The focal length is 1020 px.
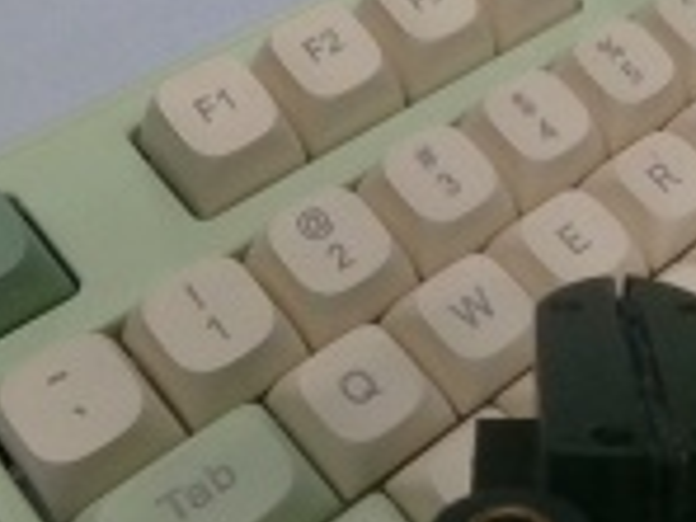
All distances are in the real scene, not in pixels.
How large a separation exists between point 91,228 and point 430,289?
0.049 meters

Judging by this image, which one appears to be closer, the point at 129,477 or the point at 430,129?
the point at 129,477

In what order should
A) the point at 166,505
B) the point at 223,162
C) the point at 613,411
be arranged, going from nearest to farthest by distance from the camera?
the point at 613,411, the point at 166,505, the point at 223,162

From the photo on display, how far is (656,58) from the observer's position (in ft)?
0.520

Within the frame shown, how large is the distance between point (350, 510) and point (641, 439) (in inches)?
2.23

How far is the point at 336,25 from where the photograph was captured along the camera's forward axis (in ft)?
0.517

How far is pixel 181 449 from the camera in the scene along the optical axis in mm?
126

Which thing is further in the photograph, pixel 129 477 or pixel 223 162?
pixel 223 162

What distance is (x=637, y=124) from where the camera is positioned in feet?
0.511

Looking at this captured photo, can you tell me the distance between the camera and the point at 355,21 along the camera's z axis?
0.158 metres

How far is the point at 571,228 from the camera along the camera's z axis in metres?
0.144

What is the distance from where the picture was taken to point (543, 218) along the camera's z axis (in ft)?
0.473

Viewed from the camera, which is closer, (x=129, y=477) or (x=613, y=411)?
(x=613, y=411)

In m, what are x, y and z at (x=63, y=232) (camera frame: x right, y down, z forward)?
(-0.038, -0.004, 0.149)

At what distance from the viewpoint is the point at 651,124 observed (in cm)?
15.7

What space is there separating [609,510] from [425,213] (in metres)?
0.074

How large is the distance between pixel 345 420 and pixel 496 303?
1.04 inches

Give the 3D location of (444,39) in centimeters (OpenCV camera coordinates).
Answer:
(1.6, -3.4, 16.0)

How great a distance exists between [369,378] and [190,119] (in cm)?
4.6

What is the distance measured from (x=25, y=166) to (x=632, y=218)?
88 mm

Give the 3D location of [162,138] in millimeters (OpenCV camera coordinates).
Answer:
(-25, -17, 151)

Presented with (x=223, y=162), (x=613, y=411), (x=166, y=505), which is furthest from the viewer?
(x=223, y=162)

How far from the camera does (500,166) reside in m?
0.151
